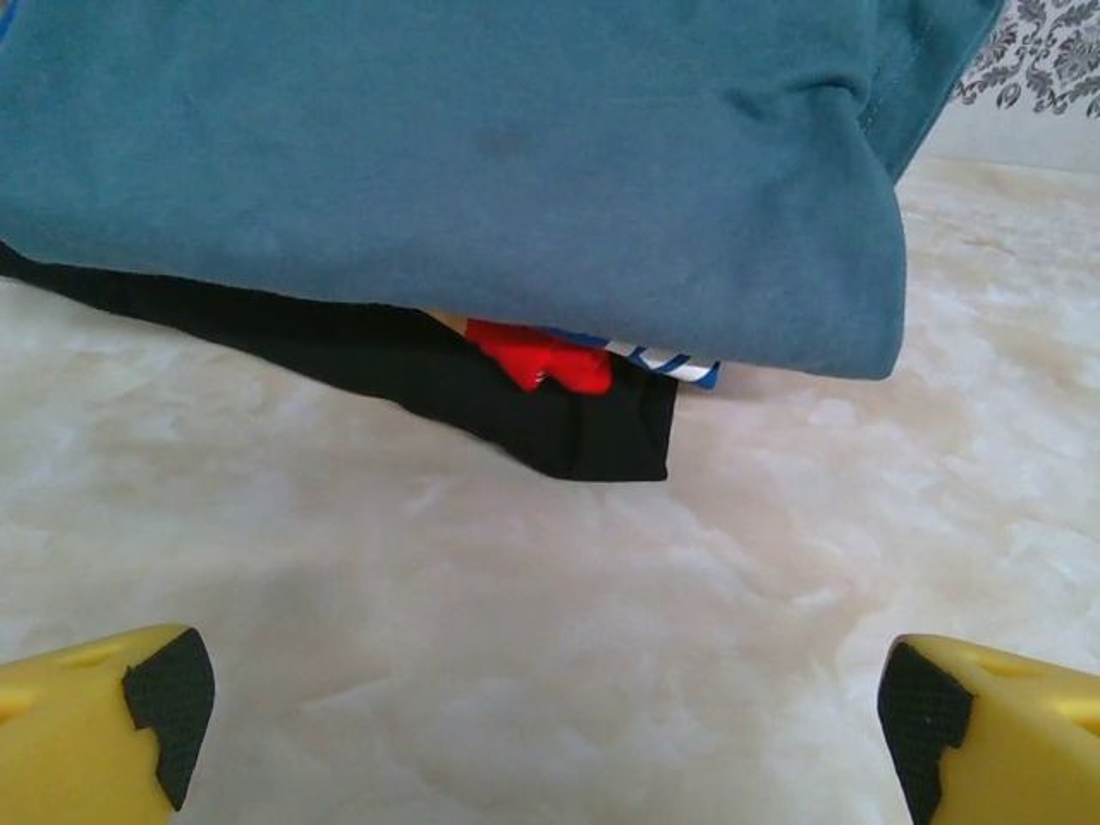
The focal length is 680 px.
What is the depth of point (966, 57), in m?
0.17
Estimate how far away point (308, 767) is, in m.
0.15
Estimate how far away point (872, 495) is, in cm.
22.5
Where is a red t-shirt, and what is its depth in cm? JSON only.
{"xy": [537, 361], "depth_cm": 19.8}
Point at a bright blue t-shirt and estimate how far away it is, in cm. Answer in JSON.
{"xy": [671, 365], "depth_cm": 18.2}
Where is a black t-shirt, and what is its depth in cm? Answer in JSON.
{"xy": [550, 421], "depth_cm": 20.7}
